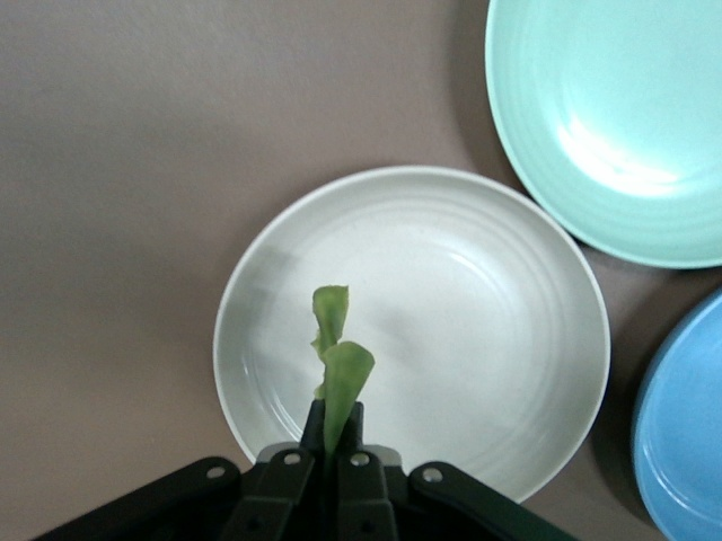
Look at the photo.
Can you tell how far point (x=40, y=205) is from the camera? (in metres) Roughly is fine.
I'd say 0.23 metres.
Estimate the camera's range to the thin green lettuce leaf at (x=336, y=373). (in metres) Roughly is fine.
Looks like 0.15 metres.
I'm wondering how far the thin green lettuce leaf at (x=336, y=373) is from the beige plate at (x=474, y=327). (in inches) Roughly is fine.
Around 4 inches.
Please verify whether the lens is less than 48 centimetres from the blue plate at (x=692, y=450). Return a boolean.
True
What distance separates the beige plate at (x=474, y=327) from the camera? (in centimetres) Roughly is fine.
I'd say 23 centimetres.
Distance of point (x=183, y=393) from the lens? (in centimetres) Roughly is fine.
Roughly 25 centimetres.
